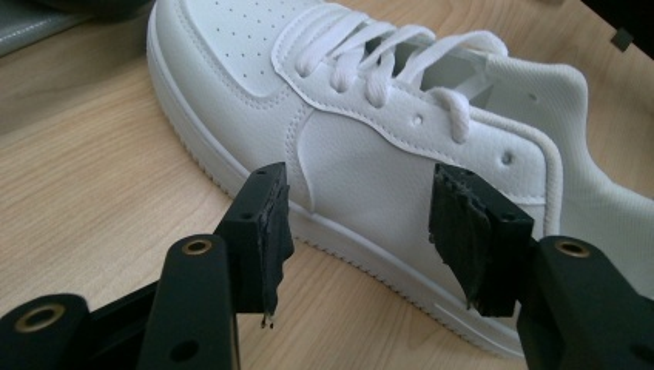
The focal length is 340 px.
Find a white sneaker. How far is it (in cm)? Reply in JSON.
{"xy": [296, 82], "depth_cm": 13.4}
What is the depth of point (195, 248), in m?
0.067
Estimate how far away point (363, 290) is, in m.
0.174
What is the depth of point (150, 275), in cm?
14.7
